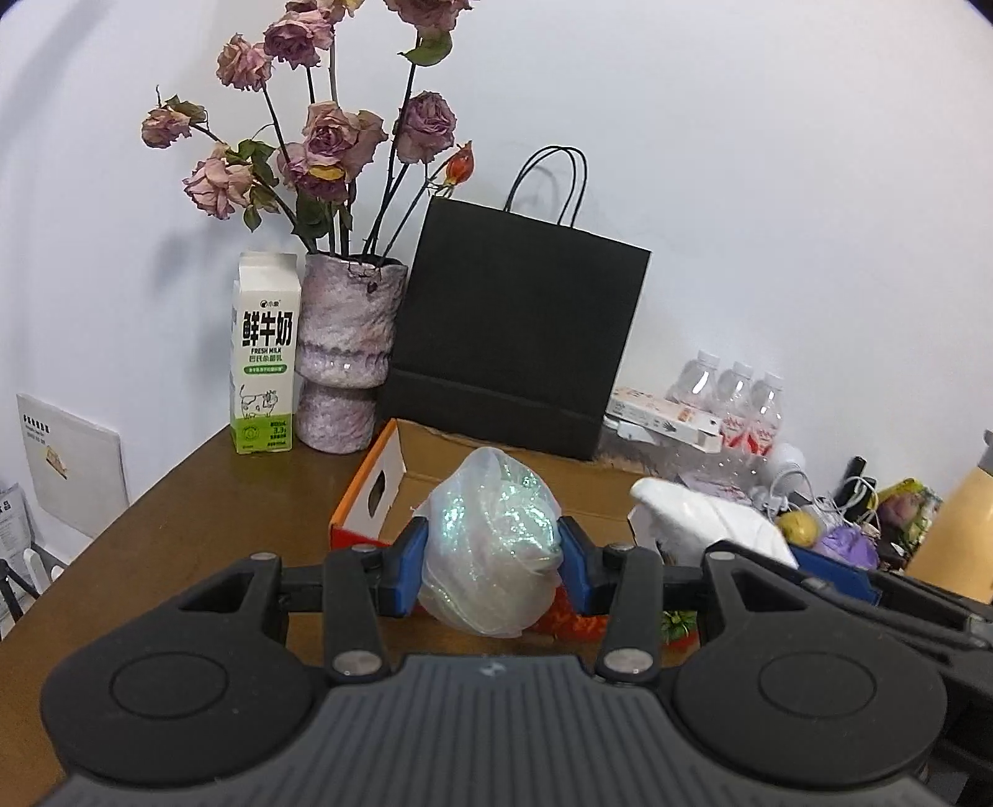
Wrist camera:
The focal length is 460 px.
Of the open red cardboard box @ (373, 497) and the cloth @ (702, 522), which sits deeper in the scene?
The open red cardboard box.
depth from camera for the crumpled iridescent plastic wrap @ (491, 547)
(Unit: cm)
About 13 cm.
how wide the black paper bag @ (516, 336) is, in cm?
About 25 cm.
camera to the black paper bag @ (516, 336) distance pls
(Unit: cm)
About 51 cm.
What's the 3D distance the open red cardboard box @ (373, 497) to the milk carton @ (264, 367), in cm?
About 21 cm.
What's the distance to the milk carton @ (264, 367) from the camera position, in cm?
About 48 cm.
